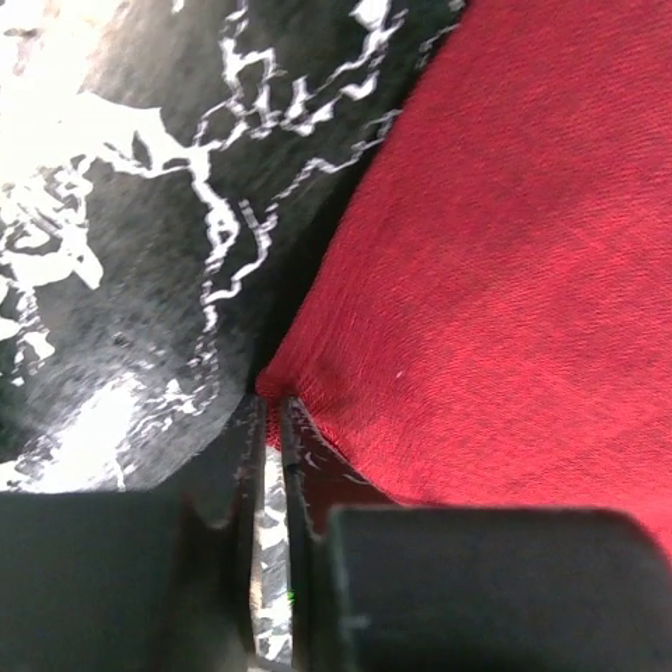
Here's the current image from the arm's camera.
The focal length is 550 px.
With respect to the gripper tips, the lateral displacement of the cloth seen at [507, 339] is six centimetres to the right.
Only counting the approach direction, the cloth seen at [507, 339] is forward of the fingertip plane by one centimetre.
